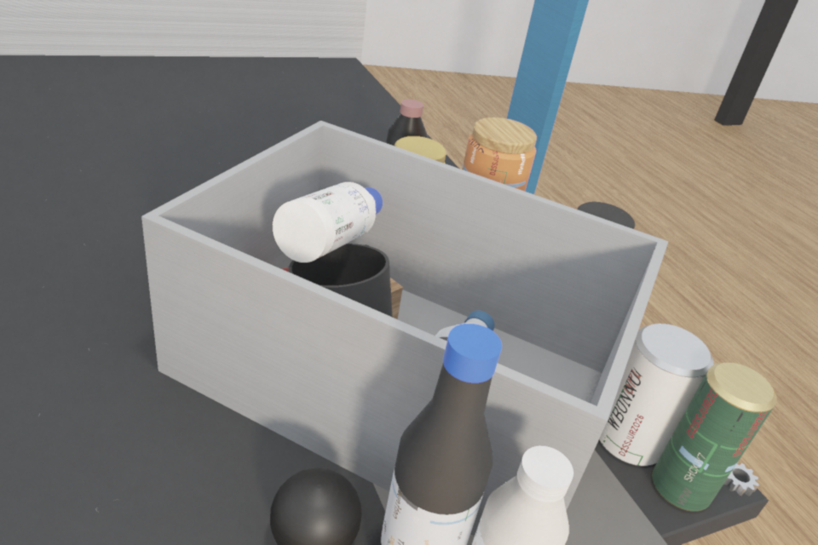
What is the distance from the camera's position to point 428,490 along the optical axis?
1.302ft

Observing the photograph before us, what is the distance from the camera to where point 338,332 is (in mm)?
488

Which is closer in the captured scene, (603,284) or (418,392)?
(418,392)

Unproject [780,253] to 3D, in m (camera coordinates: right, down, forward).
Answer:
(1.354, -0.070, 2.417)

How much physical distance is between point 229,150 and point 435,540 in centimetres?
74.3

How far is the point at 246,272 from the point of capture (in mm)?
502

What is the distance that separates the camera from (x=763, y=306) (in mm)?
2109

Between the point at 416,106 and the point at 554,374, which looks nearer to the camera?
the point at 554,374

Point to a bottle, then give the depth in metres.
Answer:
(325, 220), 0.571 metres

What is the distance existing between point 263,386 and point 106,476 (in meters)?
0.139

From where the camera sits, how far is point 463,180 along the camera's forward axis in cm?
67.0

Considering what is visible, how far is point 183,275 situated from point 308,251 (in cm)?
10.7

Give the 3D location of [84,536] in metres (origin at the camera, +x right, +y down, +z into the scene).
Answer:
(-0.237, 0.192, 0.484)

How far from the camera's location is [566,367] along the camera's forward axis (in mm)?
705

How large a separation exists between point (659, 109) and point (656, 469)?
3314 millimetres

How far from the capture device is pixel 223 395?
0.595m

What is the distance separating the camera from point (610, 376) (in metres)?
0.449

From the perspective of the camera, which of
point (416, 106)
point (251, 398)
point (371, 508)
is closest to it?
point (371, 508)
